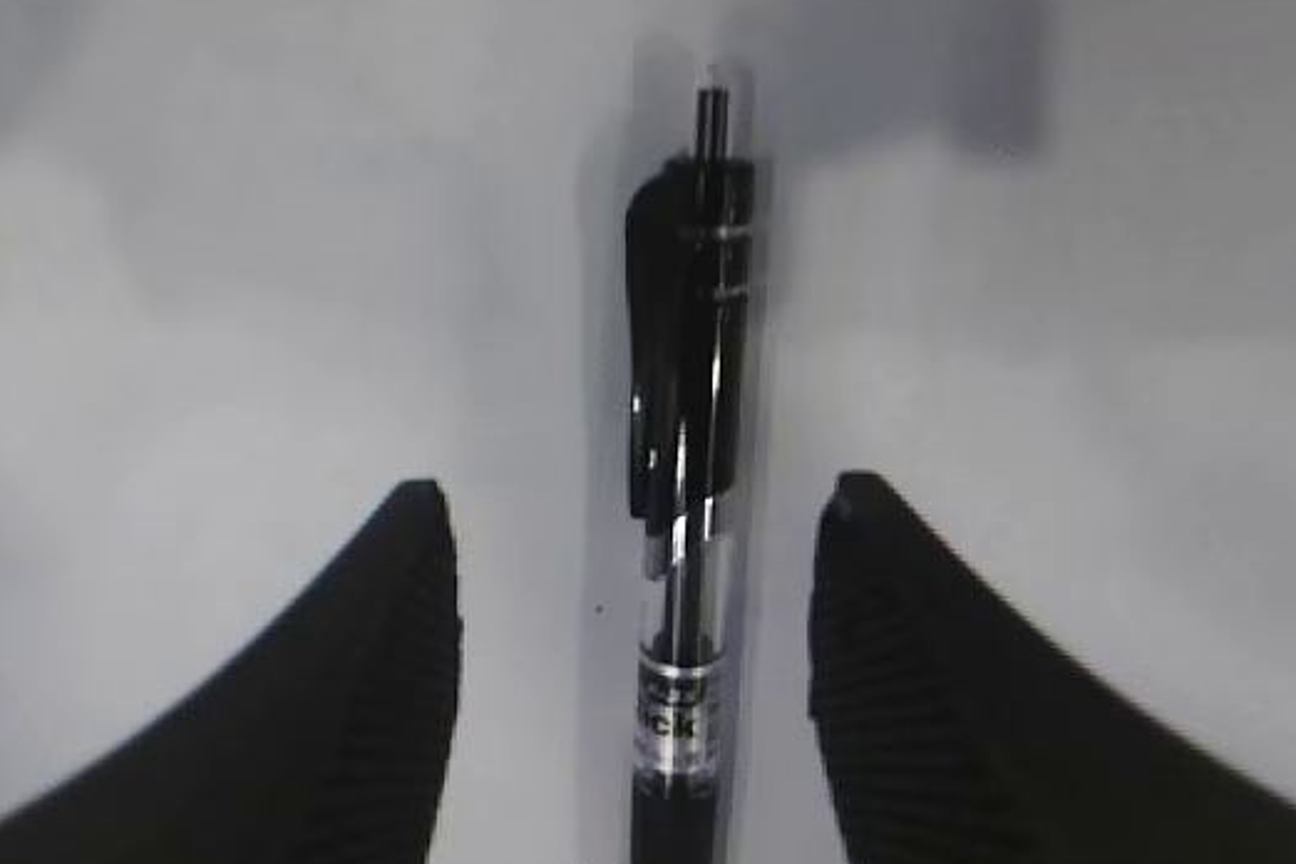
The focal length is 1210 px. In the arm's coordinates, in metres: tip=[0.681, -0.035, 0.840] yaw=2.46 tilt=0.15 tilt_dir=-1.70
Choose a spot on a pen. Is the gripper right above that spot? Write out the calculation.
Pen: at (691, 214)
Going straight down, the gripper lands at: (641, 376)
Gap right in the image ≈ 0.006 m
Gap up in the image ≈ 0.021 m
Image right, in the arm's axes = (cos(yaw), sin(yaw)) = (cos(2.46), sin(2.46)) = (-0.777, 0.630)
Image up, in the arm's axes = (-sin(yaw), cos(yaw)) = (-0.630, -0.777)
Move = gap right × image right + gap up × image up = 0.006 × (-0.777, 0.630) + 0.021 × (-0.630, -0.777) = (-0.018, -0.013) m
New position = tip + move = (0.681, -0.035) + (-0.018, -0.013) = (0.663, -0.048) m
Distance to move = √((-0.018)² + (-0.013)²) = 0.022 m
Lined up (within 0.02 m)? 0.022 ≥ 0.02, so no
